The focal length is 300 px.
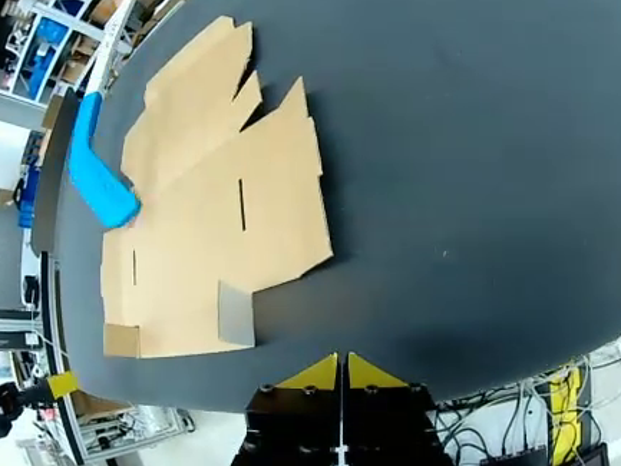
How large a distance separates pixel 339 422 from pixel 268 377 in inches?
5.48

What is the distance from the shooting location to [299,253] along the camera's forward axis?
0.20 m

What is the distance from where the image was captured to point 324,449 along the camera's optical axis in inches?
2.39

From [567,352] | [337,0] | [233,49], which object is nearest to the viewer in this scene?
[567,352]

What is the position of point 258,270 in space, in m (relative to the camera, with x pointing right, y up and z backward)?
(-0.037, -0.026, -0.212)

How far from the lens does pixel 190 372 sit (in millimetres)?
241

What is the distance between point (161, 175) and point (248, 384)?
24.4cm

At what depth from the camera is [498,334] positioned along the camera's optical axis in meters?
0.13

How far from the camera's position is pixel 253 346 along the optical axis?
20.1 centimetres

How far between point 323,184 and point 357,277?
65mm

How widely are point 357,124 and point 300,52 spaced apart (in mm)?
106

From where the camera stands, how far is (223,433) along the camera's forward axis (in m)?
1.17

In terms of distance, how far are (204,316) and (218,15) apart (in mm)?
406

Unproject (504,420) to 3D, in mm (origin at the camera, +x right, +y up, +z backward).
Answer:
(509, -505, -571)

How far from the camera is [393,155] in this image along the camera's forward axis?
0.17 meters

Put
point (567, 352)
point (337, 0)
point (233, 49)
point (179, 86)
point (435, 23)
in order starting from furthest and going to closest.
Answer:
1. point (179, 86)
2. point (233, 49)
3. point (337, 0)
4. point (435, 23)
5. point (567, 352)

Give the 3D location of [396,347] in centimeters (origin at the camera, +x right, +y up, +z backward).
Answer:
(4.7, -6.3, -15.4)

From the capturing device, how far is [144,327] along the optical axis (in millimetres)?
292

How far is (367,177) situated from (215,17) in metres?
0.38

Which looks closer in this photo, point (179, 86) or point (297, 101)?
point (297, 101)

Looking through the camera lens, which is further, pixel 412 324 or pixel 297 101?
pixel 297 101

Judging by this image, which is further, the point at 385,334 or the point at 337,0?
the point at 337,0

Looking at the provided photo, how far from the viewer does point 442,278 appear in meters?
0.15
